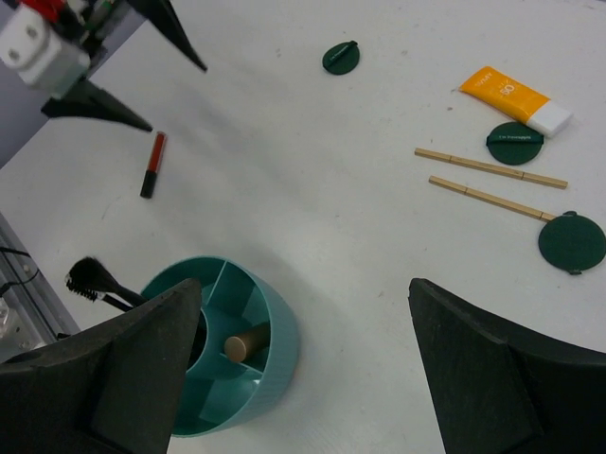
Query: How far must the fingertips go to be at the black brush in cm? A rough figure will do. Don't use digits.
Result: nineteen centimetres
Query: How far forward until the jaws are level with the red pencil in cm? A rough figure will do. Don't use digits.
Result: thirty-four centimetres
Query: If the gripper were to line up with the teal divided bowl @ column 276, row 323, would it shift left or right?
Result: left
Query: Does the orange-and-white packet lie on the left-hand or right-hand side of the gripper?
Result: right
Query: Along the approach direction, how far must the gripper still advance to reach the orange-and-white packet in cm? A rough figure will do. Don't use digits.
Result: twenty-eight centimetres
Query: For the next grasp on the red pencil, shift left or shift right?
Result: left
